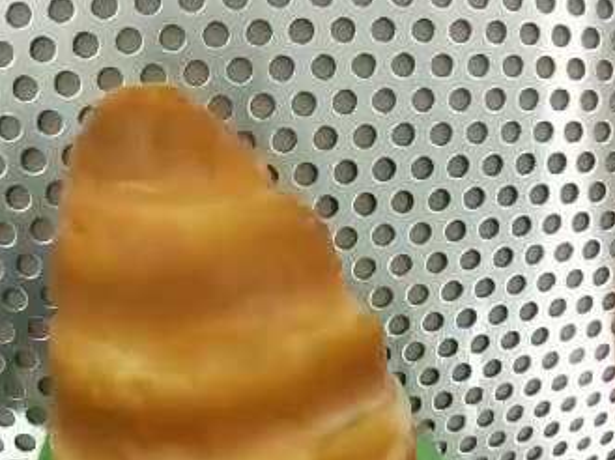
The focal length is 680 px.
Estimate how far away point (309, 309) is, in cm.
9.8
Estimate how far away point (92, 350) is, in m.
0.096
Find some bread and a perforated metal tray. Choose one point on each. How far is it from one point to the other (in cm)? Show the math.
Bread: pixel (230, 423), depth ≈ 9.3 cm
Perforated metal tray: pixel (496, 30), depth ≈ 12.7 cm
Difference in the image plane ≈ 8.9 cm
Depth difference = 12.7 - 9.3 = 3.4 cm
Total distance = √(difference in the image plane² + depth difference²) = √(8.9² + 3.4²) = 9.5 cm
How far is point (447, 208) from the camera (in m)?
0.138
